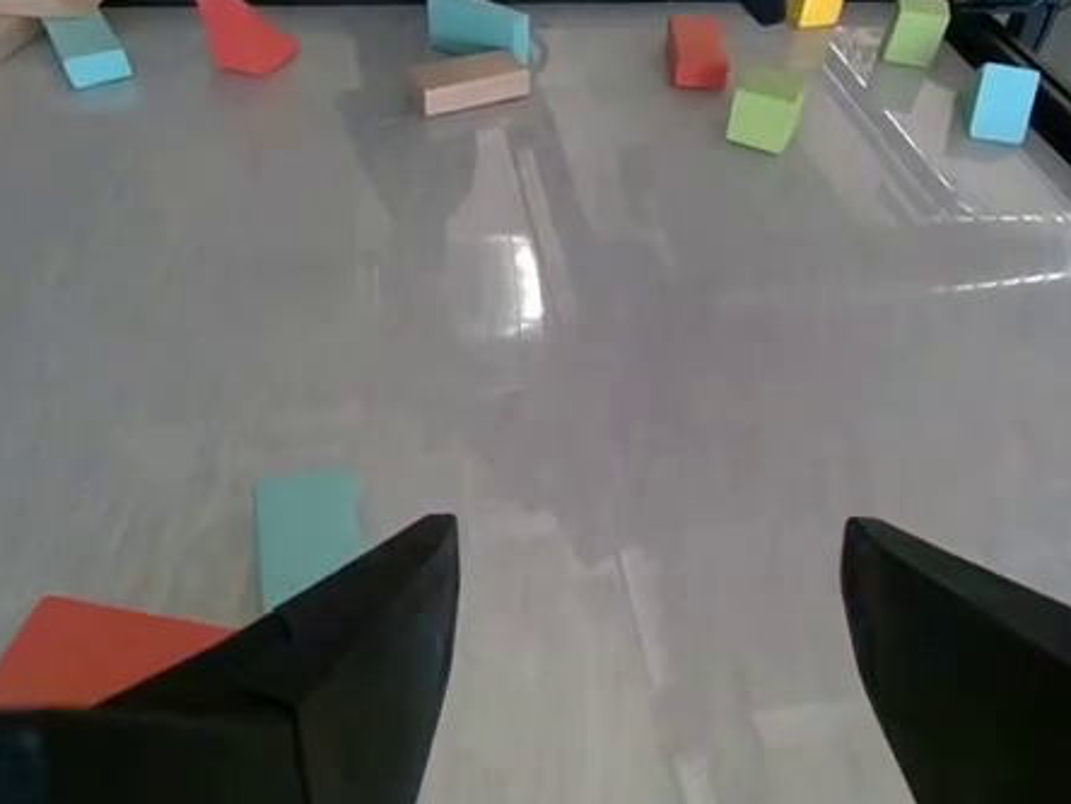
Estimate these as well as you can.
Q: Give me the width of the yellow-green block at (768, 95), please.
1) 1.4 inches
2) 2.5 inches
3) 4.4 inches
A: 1) 1.4 inches
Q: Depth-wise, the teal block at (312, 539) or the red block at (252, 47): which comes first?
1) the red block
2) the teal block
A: 2) the teal block
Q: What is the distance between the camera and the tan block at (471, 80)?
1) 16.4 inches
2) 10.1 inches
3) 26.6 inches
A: 1) 16.4 inches
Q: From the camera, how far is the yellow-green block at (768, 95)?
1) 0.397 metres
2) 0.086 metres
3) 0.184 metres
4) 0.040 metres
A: 1) 0.397 metres
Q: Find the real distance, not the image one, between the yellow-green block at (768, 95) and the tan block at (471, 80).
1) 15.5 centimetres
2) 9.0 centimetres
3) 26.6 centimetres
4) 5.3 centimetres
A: 1) 15.5 centimetres
